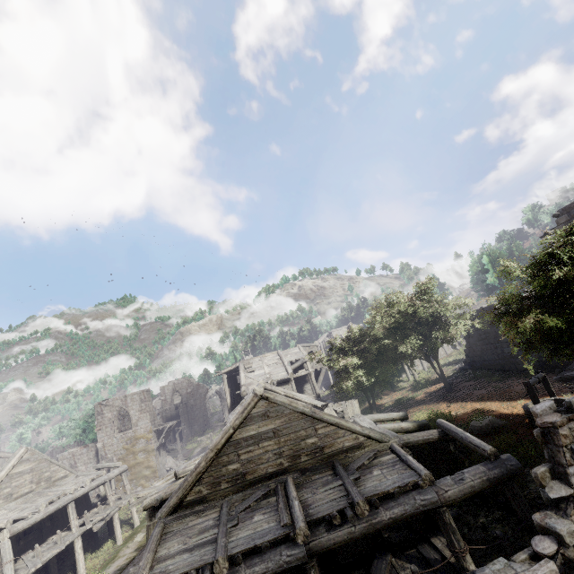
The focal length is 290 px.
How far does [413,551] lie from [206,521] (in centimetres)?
696

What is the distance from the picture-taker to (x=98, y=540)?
23016 mm

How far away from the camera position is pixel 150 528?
13.2m

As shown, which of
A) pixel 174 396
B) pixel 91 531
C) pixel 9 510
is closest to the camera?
pixel 9 510

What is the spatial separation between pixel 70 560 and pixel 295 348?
2434cm

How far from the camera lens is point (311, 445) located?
35.4 ft

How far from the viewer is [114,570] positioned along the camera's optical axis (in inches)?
712

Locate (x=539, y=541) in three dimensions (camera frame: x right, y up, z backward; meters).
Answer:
(5.97, -6.01, -6.79)

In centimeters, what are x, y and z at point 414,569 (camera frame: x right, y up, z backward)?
(352, -778, -791)

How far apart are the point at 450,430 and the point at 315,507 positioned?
5.79 m

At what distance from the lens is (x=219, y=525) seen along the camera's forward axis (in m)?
8.86

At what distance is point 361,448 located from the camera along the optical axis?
35.7 ft

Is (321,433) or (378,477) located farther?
(321,433)

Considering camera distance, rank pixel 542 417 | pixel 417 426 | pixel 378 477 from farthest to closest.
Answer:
pixel 417 426
pixel 378 477
pixel 542 417

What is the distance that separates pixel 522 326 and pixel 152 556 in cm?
1369

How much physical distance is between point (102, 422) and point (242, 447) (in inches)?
1326

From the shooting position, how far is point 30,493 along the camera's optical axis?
19391 millimetres

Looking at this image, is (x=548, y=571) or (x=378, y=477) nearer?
(x=548, y=571)

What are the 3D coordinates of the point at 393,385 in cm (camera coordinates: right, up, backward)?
(1224, -1131, -3306)

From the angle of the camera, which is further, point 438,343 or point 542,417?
point 438,343

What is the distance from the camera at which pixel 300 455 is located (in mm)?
10695

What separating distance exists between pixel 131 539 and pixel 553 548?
1086 inches

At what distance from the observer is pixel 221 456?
34.5 feet
